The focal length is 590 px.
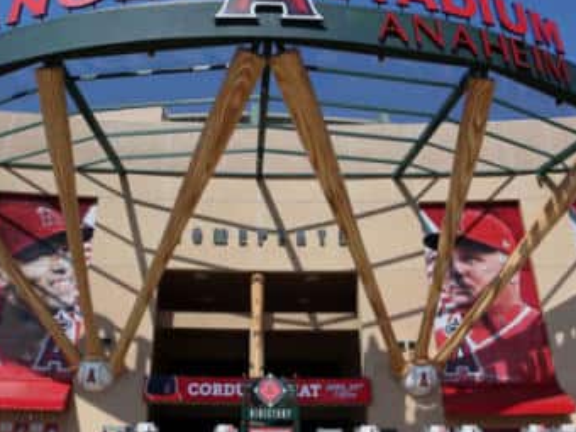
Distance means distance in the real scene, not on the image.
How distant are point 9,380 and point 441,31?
24320mm

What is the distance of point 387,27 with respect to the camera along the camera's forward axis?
20.0 meters

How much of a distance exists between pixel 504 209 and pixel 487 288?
25.8 feet

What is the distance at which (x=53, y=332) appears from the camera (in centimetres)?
2656

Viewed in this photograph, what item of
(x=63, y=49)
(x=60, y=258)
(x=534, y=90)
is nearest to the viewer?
(x=63, y=49)

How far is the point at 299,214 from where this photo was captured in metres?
32.9

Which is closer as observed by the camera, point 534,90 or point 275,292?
point 534,90

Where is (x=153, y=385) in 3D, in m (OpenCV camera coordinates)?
(-6.42, 7.96, 28.32)

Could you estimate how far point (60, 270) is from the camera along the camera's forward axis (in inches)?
1208

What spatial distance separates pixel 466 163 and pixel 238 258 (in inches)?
531

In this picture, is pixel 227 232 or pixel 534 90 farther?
pixel 227 232

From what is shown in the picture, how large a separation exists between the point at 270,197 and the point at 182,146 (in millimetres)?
5645

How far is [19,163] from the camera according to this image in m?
32.0

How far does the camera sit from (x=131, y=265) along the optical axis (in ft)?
102

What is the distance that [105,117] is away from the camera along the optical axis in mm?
31782

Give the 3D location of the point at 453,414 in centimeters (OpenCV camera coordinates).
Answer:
(766, 920, 2890)

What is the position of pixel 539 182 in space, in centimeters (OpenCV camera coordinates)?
(1400, -198, 3399)

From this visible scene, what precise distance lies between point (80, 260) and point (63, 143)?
20.2ft

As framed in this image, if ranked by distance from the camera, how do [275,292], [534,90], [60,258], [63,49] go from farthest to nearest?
[275,292] > [60,258] > [534,90] > [63,49]

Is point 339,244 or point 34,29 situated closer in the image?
point 34,29

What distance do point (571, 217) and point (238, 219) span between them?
18.2m

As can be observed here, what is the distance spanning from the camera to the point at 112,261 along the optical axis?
3122cm

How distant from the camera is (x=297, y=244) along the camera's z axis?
32.2 m
